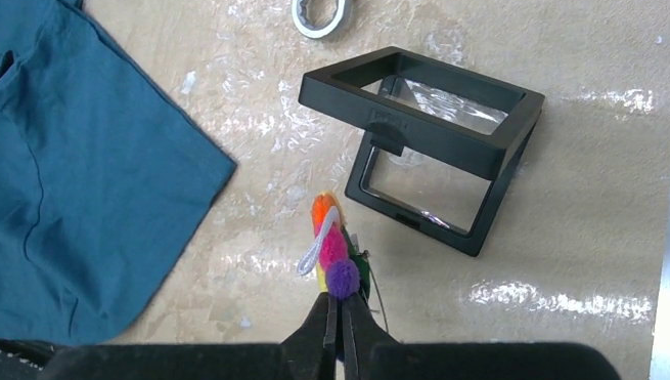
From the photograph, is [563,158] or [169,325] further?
[169,325]

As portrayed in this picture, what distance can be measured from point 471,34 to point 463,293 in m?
0.119

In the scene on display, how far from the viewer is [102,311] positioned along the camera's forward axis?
32.0cm

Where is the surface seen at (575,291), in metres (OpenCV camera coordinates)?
(0.104, 0.044, 0.188)

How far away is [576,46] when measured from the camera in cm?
17.5

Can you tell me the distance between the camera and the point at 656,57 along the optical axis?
0.163 m

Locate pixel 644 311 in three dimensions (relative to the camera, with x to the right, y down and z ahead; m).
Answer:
(0.127, 0.050, 0.177)

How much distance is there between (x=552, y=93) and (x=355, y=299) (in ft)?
0.400

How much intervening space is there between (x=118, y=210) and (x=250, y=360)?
0.314 metres

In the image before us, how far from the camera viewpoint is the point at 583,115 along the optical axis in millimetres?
176

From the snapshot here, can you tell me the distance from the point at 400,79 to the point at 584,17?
7.8cm

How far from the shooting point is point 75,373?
0.033 meters

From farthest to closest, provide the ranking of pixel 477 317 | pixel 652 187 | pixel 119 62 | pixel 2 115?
pixel 2 115
pixel 119 62
pixel 477 317
pixel 652 187

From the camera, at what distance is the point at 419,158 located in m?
0.210

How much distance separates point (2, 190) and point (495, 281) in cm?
38.8

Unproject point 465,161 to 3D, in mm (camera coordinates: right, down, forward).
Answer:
(37, -8, 124)

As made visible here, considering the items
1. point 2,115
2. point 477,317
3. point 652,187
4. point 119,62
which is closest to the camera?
point 652,187

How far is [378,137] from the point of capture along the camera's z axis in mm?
138

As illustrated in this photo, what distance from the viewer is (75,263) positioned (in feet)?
1.092

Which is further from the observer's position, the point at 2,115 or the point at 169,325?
the point at 2,115

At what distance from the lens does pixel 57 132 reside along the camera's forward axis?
0.333 metres

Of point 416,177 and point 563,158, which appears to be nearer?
point 563,158

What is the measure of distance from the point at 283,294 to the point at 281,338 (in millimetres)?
28
